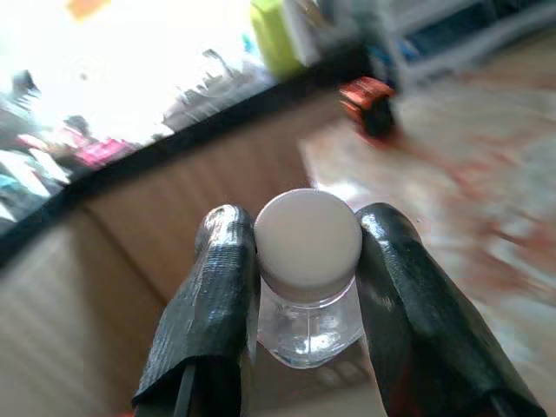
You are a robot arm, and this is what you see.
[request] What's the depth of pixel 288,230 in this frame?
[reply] About 0.09 metres
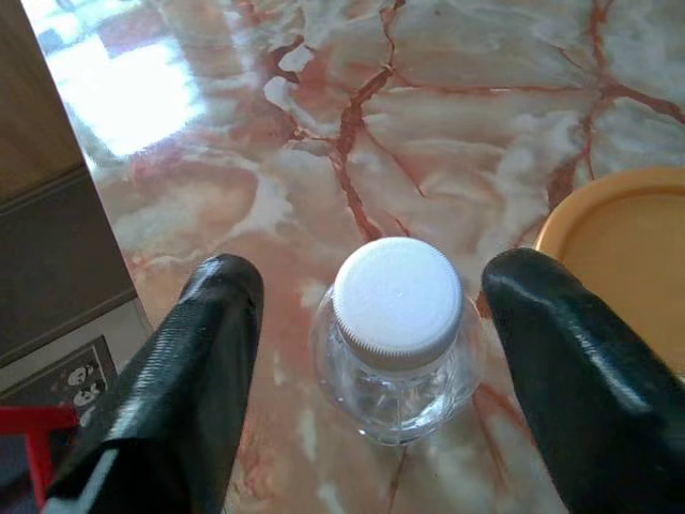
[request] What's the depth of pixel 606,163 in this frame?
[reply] About 0.26 metres
